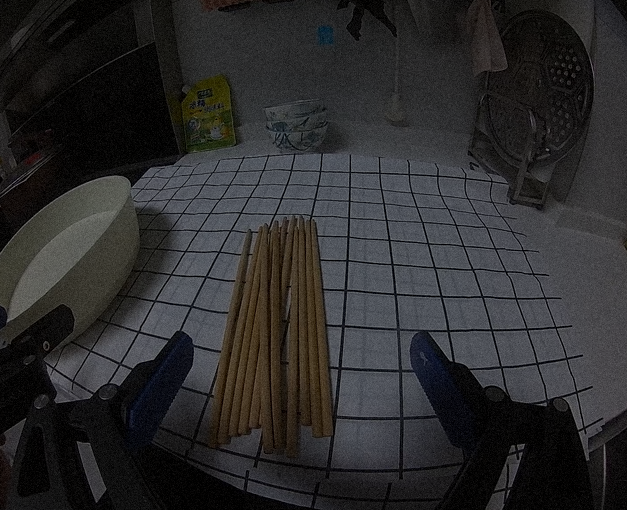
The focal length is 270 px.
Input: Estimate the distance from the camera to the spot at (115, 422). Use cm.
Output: About 4.8 centimetres.
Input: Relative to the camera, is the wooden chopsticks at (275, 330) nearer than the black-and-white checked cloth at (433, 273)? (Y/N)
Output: Y.
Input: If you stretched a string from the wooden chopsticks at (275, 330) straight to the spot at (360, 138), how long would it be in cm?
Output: About 47.9 centimetres.
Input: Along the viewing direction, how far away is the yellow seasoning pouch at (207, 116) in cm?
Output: About 52.6 centimetres.
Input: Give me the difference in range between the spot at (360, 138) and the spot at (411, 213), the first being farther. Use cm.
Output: About 20.8 centimetres.
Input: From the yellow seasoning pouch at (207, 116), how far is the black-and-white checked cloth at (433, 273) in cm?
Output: About 55.8 centimetres.
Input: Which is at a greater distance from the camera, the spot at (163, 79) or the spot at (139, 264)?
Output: The spot at (163, 79).
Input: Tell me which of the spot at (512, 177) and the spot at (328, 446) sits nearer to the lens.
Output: The spot at (328, 446).
